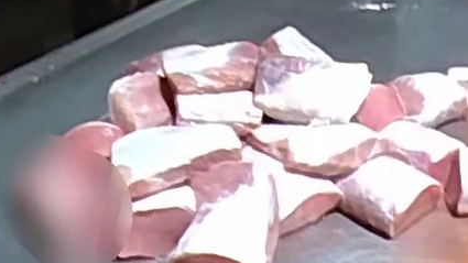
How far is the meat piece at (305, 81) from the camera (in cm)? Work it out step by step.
Endpoints: (259, 62), (358, 111)
Real size ≈ 17.4 cm
Size in pixels = √((358 − 259)² + (111 − 62)²) = 110 px
Focal length ≈ 760 px
Depth = focal length × real size / size in pixels = 760 × 17.4 / 110 = 120.2 cm
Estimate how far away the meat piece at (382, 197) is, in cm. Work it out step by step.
Endpoints: (351, 173), (425, 216)
Real size ≈ 11.9 cm
Size in pixels = √((425 − 351)² + (216 − 173)²) = 86 px
Depth = focal length × real size / size in pixels = 760 × 11.9 / 86 = 105.2 cm
